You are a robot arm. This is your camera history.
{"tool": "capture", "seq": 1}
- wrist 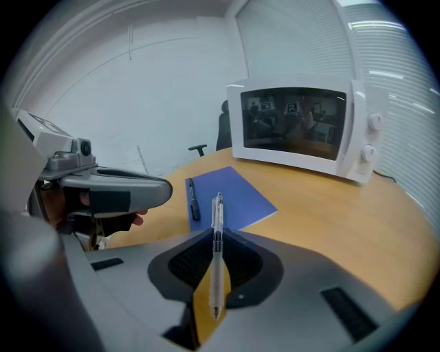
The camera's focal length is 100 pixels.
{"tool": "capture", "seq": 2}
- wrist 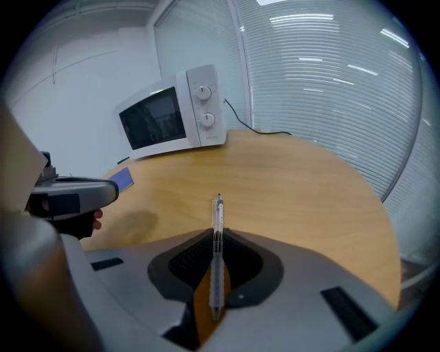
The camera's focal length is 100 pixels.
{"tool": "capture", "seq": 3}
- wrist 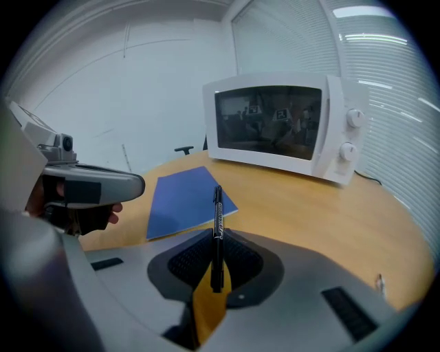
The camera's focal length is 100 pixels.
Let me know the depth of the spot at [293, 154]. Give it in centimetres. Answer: The camera is 22.3 cm from the spot at [293, 154].
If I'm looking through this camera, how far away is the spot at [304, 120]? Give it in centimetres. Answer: I'd say 17.6 cm.
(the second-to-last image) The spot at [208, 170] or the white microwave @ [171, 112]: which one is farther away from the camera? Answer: The white microwave @ [171, 112] is the farther one.
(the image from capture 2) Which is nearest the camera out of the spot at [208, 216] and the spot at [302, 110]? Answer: Closer: the spot at [208, 216]
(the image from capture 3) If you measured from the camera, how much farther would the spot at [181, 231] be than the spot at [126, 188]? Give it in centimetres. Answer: My estimate is 6.2 cm.
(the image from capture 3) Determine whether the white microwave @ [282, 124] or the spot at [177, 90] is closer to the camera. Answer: The white microwave @ [282, 124] sits closer.
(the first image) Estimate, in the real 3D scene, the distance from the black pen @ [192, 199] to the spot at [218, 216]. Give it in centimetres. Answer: Around 9.6 cm, point to point.
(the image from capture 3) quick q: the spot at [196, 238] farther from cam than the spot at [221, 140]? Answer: nope
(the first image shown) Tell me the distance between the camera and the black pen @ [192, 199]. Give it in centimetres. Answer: I'd estimate 21.2 cm.
